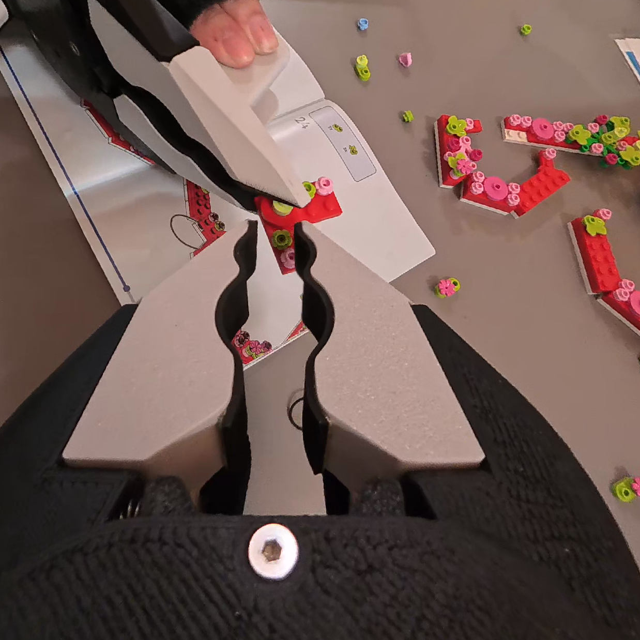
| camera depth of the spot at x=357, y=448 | 2.8 inches |
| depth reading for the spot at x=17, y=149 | 7.9 inches |
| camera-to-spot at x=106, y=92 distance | 6.6 inches |
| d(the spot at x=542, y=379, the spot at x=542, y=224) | 4.0 inches |
